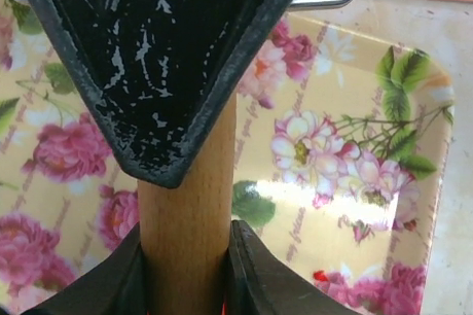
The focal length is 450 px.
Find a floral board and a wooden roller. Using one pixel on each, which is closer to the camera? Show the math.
Floral board: at (11, 210), depth ≈ 19.1 cm
Wooden roller: at (184, 212), depth ≈ 10.3 cm
Comparison: 10.3 < 19.1
Closer to the camera: wooden roller
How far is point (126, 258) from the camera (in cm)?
10.6
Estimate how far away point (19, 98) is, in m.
0.21
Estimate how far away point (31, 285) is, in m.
0.18
